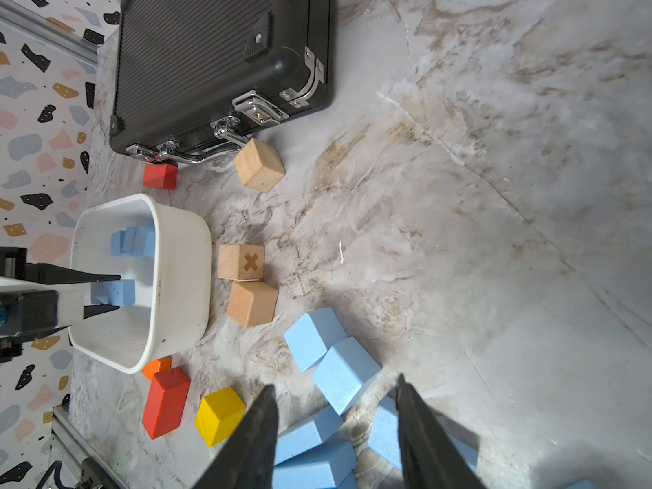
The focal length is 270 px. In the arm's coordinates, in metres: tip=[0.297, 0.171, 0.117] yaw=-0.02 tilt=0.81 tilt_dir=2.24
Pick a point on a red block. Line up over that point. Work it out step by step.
Red block: at (168, 391)
Where the gripper would land: (427, 343)
Error right in the image ≈ -0.273 m
Error up in the image ≈ -0.073 m
Image right, in the arm's axes = (cos(yaw), sin(yaw)) = (cos(-0.02), sin(-0.02)) = (1.000, -0.020)
Image up, in the arm's axes = (-sin(yaw), cos(yaw)) = (0.020, 1.000)
Move = error right × image right + error up × image up = -0.273 × (1.000, -0.020) + (-0.073) × (0.020, 1.000) = (-0.274, -0.068) m
New position = tip + move = (0.297, 0.171) + (-0.274, -0.068) = (0.023, 0.103) m
Distance to move = √((-0.274)² + (-0.068)²) = 0.282 m
Already lined up (within 0.02 m)? 0.282 ≥ 0.02, so no
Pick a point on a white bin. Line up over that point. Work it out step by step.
White bin: at (128, 337)
Where the gripper would land: (427, 343)
Error right in the image ≈ -0.373 m
Error up in the image ≈ -0.030 m, after correcting for the viewing angle (in raw pixels, the point is above the landing spot)
Image right, in the arm's axes = (cos(yaw), sin(yaw)) = (cos(-0.02), sin(-0.02)) = (1.000, -0.020)
Image up, in the arm's axes = (-sin(yaw), cos(yaw)) = (0.020, 1.000)
Move = error right × image right + error up × image up = -0.373 × (1.000, -0.020) + (-0.030) × (0.020, 1.000) = (-0.374, -0.023) m
New position = tip + move = (0.297, 0.171) + (-0.374, -0.023) = (-0.077, 0.148) m
Distance to move = √((-0.374)² + (-0.023)²) = 0.375 m
Already lined up (within 0.02 m)? 0.375 ≥ 0.02, so no
